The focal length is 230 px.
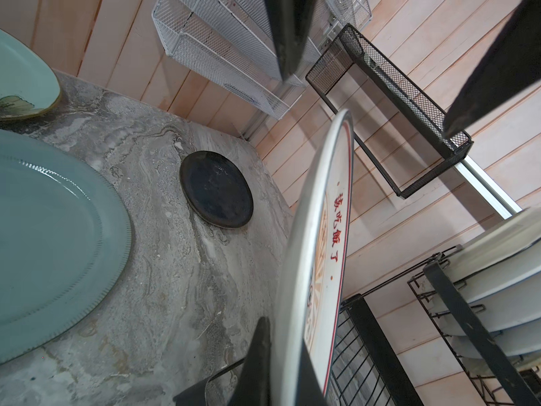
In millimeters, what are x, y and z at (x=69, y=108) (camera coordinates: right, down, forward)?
(-307, -135, 351)

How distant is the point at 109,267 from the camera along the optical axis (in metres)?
0.25

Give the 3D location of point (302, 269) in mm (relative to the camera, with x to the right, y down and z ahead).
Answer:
(10, 19, 69)

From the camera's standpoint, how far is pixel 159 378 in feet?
0.78

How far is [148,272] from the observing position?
0.29 metres

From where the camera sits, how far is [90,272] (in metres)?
0.24

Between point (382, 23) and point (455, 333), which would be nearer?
point (455, 333)

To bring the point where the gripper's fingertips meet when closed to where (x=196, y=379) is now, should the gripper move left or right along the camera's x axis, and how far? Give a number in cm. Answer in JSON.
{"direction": "left", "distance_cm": 8.3}

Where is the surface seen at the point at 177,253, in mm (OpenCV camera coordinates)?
(-134, 69, 334)

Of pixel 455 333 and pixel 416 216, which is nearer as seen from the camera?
pixel 455 333

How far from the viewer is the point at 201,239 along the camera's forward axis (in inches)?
14.91

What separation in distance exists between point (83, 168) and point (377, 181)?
575 mm

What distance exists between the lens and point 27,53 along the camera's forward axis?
326 millimetres

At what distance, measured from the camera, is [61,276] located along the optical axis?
230 millimetres

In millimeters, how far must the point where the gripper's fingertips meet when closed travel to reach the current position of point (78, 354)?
220

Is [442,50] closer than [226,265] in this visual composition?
No

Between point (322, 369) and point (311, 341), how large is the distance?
26 mm

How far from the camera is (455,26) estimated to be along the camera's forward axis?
48.0 centimetres

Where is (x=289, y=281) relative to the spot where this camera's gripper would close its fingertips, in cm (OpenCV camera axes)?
(0.5, -2.6, -2.5)

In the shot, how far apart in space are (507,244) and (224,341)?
33.8cm

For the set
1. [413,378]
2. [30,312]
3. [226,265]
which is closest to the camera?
[30,312]

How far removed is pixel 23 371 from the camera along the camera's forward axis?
7.22 inches

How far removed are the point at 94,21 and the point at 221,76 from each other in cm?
23.0

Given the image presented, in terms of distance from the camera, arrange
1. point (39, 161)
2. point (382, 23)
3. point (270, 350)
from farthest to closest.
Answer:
point (382, 23) → point (39, 161) → point (270, 350)

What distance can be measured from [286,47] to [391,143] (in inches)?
21.93

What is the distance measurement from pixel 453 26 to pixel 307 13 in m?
0.62

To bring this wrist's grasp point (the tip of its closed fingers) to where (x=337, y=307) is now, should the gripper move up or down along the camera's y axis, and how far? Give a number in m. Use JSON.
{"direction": "down", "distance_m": 0.035}
